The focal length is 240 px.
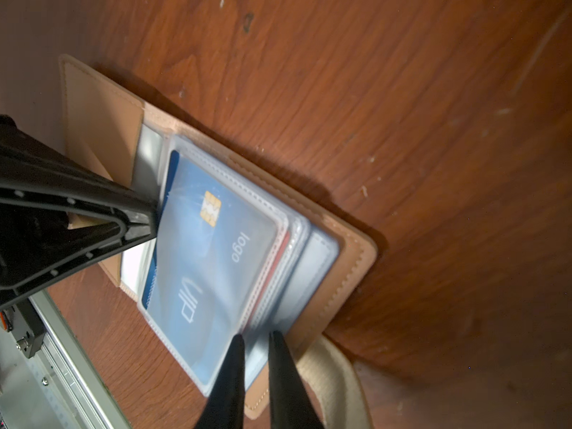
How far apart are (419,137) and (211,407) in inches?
3.33

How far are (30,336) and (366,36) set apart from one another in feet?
1.202

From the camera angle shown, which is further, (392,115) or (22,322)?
(22,322)

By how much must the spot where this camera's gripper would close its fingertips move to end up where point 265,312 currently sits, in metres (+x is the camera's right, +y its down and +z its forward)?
(0.004, -0.013, -0.002)

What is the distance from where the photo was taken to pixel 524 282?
6.9 cm

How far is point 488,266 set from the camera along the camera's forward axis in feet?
0.231

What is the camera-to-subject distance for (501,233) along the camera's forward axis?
0.067 metres

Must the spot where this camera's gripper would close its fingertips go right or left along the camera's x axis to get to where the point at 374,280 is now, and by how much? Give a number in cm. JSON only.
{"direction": "right", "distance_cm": 4.1}

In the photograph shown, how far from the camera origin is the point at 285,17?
2.82 inches

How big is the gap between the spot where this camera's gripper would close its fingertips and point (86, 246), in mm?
88

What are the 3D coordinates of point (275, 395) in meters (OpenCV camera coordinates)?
(-0.003, 0.046, 0.066)

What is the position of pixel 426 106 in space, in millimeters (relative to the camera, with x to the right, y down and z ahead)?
(35, -26, 66)

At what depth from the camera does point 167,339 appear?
0.127 meters

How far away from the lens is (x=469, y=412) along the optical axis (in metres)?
0.082

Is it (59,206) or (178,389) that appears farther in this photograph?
(178,389)

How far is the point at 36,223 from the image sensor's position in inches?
4.12

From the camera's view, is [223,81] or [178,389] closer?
[223,81]

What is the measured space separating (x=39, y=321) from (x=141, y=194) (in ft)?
0.811

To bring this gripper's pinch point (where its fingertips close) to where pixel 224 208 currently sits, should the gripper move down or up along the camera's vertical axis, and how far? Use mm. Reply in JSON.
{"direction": "up", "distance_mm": 51}

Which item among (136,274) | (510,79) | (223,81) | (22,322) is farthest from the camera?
(22,322)

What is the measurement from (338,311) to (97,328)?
19.4 cm

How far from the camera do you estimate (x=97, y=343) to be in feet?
0.599

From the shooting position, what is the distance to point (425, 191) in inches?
2.79

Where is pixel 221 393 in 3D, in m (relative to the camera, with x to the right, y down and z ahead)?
(-0.018, 0.045, 0.064)

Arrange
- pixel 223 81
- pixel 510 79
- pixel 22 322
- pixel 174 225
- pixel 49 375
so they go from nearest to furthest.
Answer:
pixel 510 79
pixel 223 81
pixel 174 225
pixel 22 322
pixel 49 375

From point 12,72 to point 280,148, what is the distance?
0.199 m
